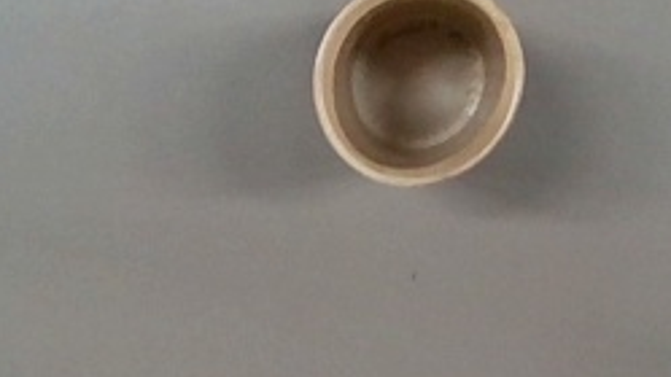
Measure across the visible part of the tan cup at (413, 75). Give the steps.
Real size: about 8.0 cm
Endpoints: (345, 7), (490, 152)
Size in the image = sqrt((490 - 345)^2 + (152 - 7)^2) = 205 px
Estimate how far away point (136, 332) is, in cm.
56.2
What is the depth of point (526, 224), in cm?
54.0
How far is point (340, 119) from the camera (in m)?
0.43
